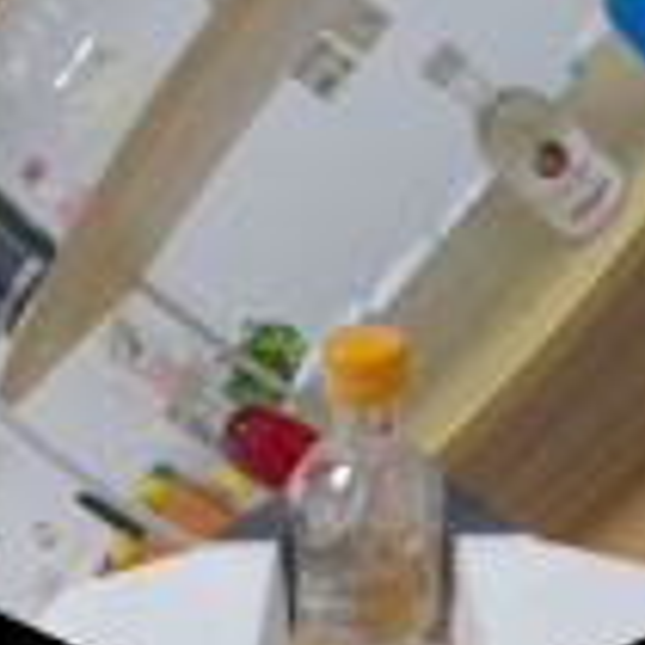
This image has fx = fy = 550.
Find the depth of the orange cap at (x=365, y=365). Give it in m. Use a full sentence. From where the picture was taken, the orange cap at (x=365, y=365) is about 0.090 metres away.
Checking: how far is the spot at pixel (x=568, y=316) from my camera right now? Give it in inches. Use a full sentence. In camera coordinates, the spot at pixel (x=568, y=316) has a depth of 7.6 inches.
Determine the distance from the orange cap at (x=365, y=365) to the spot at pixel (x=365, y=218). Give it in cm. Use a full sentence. The actual distance between the orange cap at (x=365, y=365) and the spot at pixel (x=365, y=218) is close to 200.1 centimetres.
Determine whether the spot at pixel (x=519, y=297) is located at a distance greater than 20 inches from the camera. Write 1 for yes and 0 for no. 0
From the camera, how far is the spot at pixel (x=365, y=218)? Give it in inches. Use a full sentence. From where the picture was taken, the spot at pixel (x=365, y=218) is about 80.4 inches away.
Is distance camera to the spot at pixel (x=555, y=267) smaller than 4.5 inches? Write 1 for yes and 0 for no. 0
